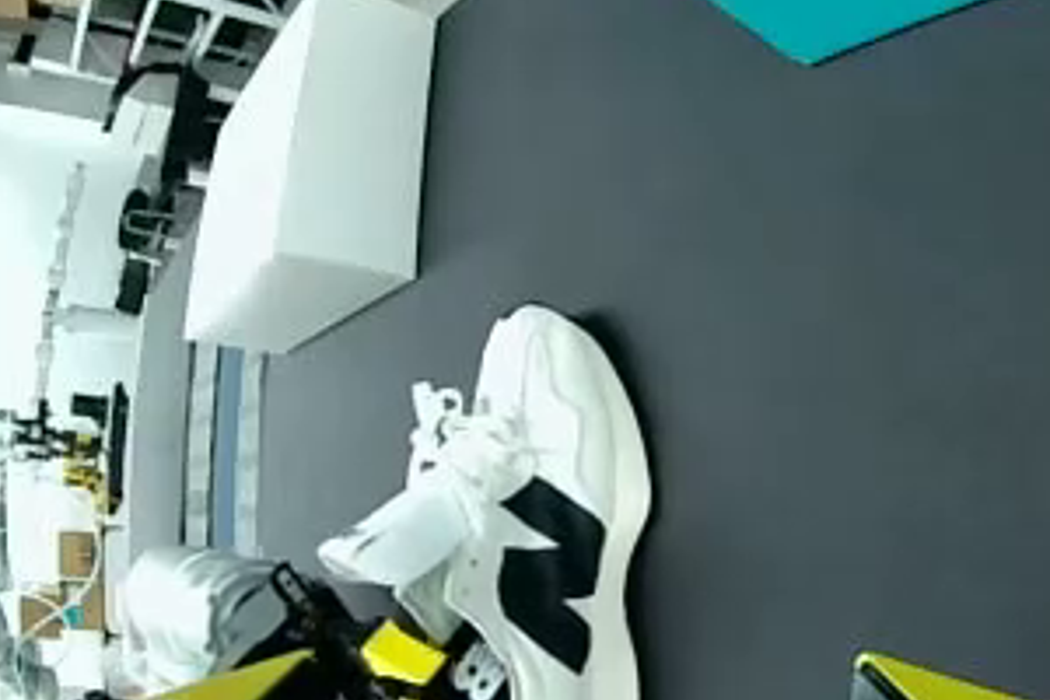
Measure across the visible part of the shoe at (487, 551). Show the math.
Real size ≈ 16.6 cm
Edges: (323, 547), (631, 556)
Apparent size = √((631 - 323)² + (556 - 547)²) = 308 px
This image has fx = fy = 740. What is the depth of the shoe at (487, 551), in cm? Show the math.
Distance = focal length · real size / apparent size = 740 · 16.6 / 308 = 39.9 cm
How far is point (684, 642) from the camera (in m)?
0.383
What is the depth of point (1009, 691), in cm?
24.8
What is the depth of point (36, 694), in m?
1.322
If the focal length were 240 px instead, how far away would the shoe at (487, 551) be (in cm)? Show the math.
Distance = focal length · real size / apparent size = 240 · 16.6 / 308 = 12.9 cm
